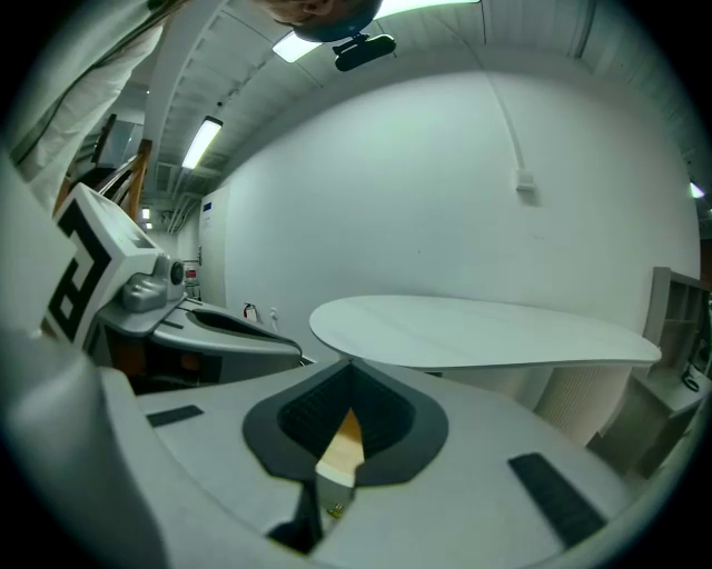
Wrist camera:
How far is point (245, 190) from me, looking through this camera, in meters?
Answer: 1.610 m
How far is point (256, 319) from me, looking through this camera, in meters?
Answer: 1.488 m
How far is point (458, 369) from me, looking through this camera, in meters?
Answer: 0.237 m
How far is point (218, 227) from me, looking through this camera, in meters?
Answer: 2.004 m
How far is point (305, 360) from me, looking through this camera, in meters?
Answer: 1.287 m
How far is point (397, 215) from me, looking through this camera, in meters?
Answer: 0.837 m
